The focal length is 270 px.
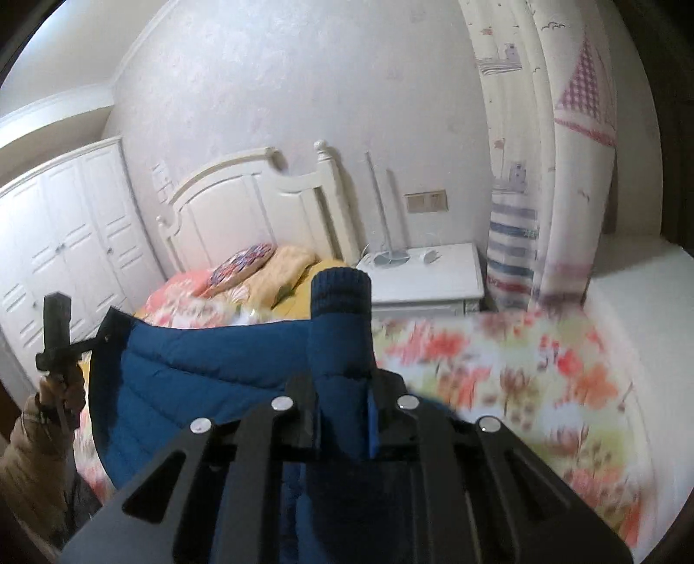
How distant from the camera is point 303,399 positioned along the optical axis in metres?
0.09

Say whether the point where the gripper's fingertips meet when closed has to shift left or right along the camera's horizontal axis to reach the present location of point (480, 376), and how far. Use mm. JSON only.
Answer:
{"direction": "right", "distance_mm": 188}

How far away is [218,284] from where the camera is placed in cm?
109.9

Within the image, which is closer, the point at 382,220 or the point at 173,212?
the point at 382,220

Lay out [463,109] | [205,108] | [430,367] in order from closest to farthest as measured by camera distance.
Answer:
[430,367], [463,109], [205,108]

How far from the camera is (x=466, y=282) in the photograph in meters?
0.81

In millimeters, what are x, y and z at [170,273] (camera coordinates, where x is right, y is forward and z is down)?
(-1583, 2030, -97)

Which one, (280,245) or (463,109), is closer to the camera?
(463,109)

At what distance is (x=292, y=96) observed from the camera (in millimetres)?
985

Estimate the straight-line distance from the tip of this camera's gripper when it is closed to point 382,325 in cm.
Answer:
38.2

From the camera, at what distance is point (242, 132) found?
3.781ft

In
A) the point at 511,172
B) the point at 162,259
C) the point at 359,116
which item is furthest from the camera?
the point at 162,259

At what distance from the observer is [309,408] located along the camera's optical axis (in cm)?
8.3

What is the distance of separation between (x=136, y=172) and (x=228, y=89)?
1282 millimetres

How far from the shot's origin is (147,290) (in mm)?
1921

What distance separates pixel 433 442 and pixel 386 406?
0.02 m

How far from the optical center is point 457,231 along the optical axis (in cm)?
105.4

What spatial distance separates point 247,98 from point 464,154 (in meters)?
1.06

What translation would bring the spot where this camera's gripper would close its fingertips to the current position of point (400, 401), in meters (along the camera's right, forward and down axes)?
(0.017, -0.047, 0.002)

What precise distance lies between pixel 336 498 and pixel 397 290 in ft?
2.73

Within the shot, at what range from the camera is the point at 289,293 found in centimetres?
111.9

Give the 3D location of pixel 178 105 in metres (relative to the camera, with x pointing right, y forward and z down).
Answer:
(-1.085, 1.170, -1.153)

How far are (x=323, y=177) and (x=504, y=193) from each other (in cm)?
73.2

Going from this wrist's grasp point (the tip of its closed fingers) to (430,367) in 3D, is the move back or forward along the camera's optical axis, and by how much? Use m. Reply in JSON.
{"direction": "forward", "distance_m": 0.247}

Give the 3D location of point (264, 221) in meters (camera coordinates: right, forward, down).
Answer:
(-0.433, 1.334, -0.330)

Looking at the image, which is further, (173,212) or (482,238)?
(173,212)

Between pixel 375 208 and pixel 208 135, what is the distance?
1071 millimetres
